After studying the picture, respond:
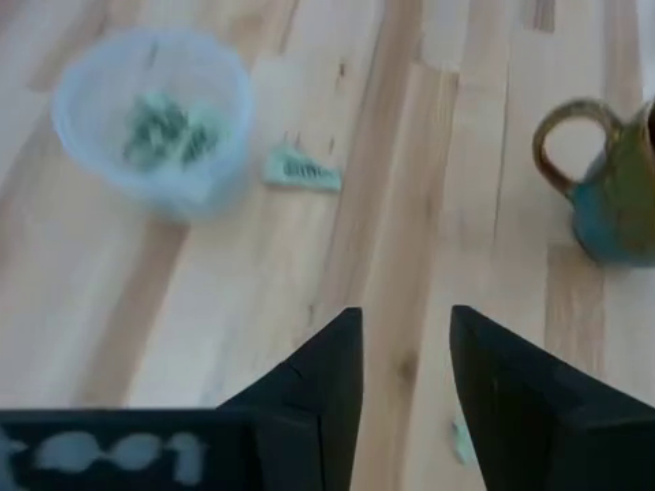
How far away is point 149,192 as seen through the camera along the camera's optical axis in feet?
0.864

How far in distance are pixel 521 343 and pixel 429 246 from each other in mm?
240

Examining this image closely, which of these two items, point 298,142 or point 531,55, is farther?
point 531,55

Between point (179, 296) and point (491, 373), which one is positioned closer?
point (491, 373)

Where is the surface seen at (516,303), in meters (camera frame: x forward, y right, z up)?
(0.303, 0.135, -0.041)

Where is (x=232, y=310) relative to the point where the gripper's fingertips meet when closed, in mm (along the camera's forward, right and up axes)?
(188, -82, -22)

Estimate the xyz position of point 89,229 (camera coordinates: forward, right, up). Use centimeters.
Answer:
(31.2, -15.8, 1.0)

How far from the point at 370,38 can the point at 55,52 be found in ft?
0.828

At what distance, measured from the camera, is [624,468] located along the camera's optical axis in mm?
43

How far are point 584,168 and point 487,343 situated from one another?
33.7cm

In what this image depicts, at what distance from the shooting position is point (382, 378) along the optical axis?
0.282m

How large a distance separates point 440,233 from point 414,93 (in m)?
0.130

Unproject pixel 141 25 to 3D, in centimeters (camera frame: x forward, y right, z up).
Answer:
(38.1, -15.2, 18.2)

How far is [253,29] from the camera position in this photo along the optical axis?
0.386 m

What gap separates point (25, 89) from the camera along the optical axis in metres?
0.351

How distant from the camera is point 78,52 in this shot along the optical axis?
36.6 centimetres

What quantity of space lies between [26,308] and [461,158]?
318 mm

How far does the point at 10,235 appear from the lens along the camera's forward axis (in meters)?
0.308

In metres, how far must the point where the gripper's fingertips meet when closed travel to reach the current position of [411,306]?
0.197

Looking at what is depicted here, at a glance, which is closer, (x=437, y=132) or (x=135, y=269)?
(x=135, y=269)

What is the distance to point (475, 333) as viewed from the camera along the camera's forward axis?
3.33 inches

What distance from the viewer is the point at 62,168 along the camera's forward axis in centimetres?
32.8

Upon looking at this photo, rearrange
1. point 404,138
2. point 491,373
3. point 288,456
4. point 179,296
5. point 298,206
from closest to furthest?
point 288,456 → point 491,373 → point 179,296 → point 298,206 → point 404,138

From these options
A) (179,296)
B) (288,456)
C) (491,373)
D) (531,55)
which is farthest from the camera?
(531,55)

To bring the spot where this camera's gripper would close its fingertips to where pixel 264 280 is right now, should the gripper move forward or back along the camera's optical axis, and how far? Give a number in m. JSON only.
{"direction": "forward", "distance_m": 0.196}

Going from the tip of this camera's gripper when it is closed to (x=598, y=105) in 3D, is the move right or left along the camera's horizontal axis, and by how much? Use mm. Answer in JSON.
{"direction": "right", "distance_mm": 142}

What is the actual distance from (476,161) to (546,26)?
0.182 metres
